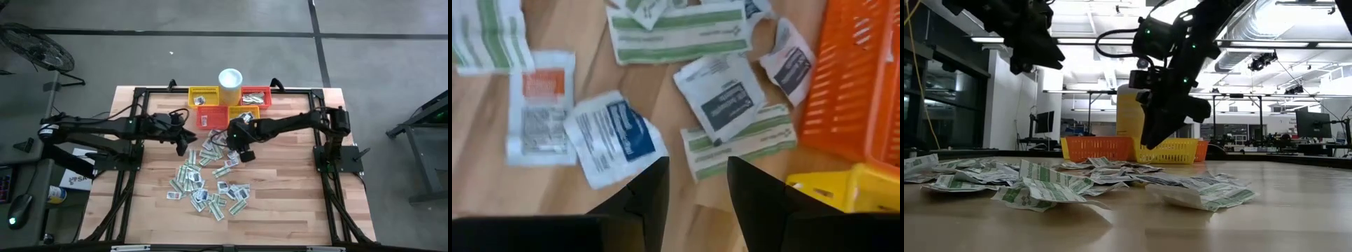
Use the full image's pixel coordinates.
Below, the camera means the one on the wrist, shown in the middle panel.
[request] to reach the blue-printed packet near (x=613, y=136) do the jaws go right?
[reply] no
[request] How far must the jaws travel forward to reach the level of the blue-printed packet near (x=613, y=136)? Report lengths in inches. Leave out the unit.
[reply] 1.0
